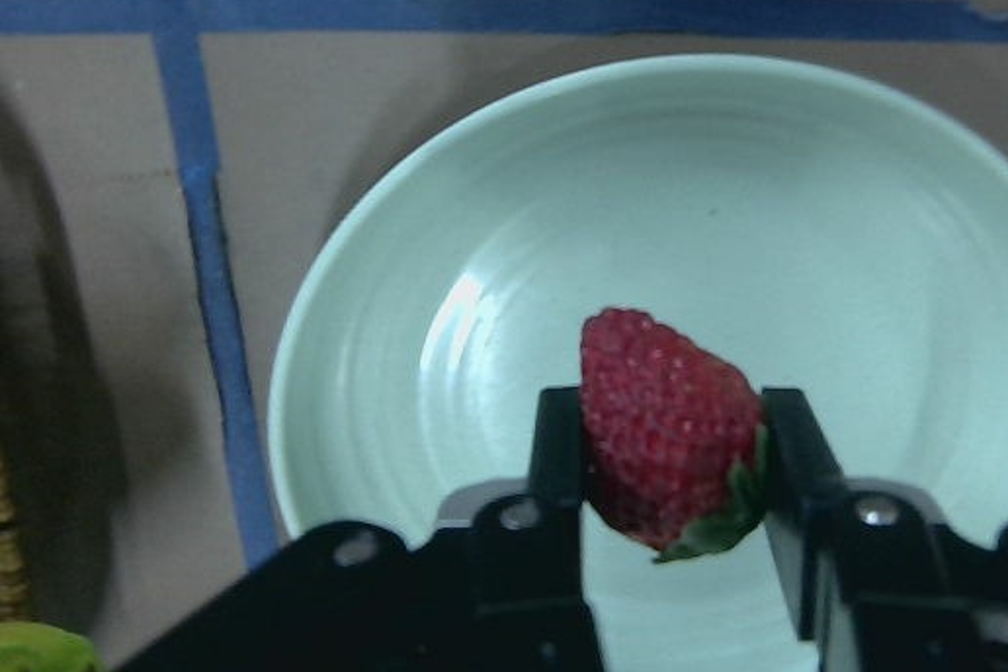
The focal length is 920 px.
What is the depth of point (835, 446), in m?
0.24
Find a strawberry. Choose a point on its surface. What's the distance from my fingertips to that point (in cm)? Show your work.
Where the fingertips would meet: at (675, 441), depth ≈ 15.9 cm
Strawberry: at (669, 413), depth ≈ 13.4 cm
Forward = object depth - fingertip depth = 13.4 - 15.9 = -2.5 cm
Right of the fingertips ≈ -0.3 cm
Down from the fingertips ≈ -1.0 cm
Total distance = sqrt(forward^2 + right^2 + down^2) = sqrt((-2.5)^2 + (-0.3)^2 + (-1.0)^2) = 2.7 cm
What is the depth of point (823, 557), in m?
0.11
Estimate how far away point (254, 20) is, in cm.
19.4
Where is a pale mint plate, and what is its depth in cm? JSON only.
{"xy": [792, 211], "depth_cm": 21.1}
